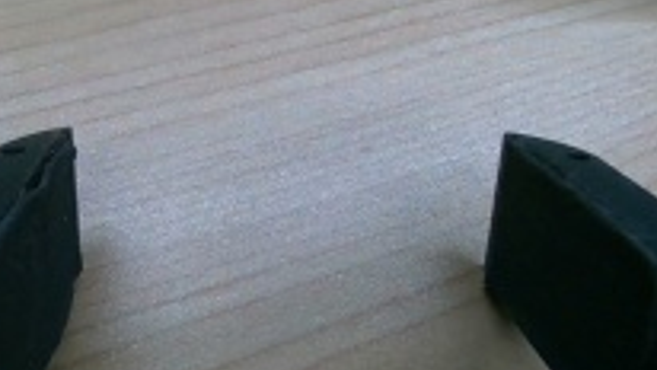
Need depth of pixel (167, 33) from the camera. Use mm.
125 millimeters
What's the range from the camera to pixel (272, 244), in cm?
10.9 centimeters
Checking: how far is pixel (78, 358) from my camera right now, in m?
0.097 meters
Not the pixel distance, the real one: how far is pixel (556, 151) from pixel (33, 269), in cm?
6.3 centimeters
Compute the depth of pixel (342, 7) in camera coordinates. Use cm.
13.3 centimeters
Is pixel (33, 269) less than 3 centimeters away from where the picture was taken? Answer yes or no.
no
